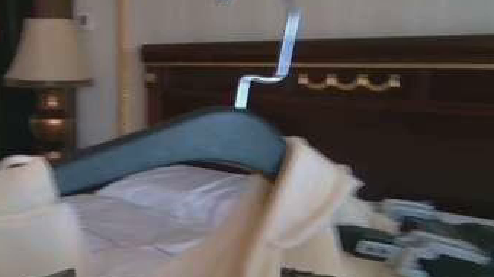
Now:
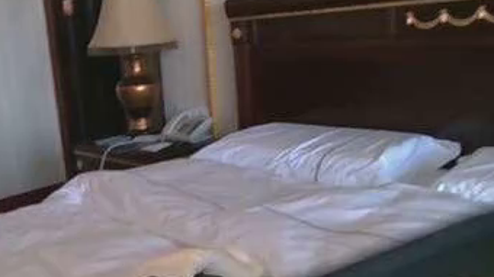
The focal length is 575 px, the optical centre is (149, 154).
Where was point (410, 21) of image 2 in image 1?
[303, 81]
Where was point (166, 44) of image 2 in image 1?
[82, 81]
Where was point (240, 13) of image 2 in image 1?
[155, 59]
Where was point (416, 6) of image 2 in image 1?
[308, 69]
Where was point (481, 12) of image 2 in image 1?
[363, 80]
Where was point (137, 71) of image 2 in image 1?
[51, 105]
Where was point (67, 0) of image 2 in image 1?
out of view
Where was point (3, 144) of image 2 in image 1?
out of view
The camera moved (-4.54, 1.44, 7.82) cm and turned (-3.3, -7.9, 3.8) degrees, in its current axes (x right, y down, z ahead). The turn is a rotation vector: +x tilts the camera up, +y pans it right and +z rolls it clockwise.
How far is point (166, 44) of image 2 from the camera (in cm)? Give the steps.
In image 1: (82, 81)
Lens distortion: small
Corrected for the turn = (82, 81) rotated by (3.3, 7.9, -3.8) degrees = (156, 50)
Disparity in x = 156 − 166 = -10 px
Pixels from centre = 156 − 149 = 7 px
Depth = (focal length × move right − pixels from centre × move ahead) / disparity = (575 × (-4.54) − 7 × 7.82) / (-10) = (-2610.5 − 54.74) / (-10) = -2665.24 / (-10) = 266.5 cm
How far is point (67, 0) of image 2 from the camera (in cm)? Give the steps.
In image 1: out of view, so can't triangulate
Depth ≈ 377.2 cm
